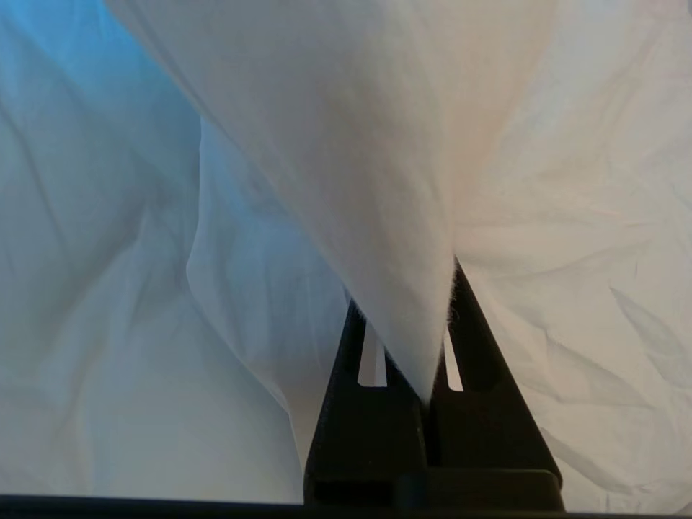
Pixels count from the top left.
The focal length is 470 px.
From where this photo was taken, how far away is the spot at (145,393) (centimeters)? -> 16 cm or so.
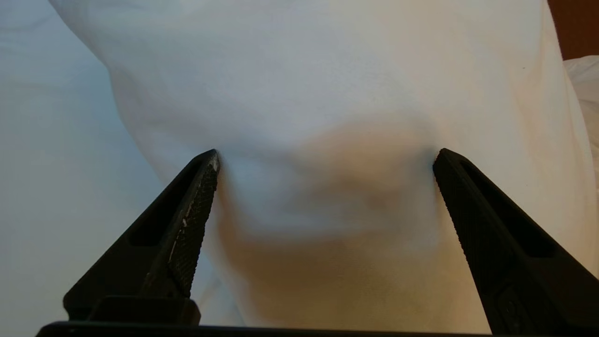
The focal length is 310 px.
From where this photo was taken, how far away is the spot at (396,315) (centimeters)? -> 12 cm or so.
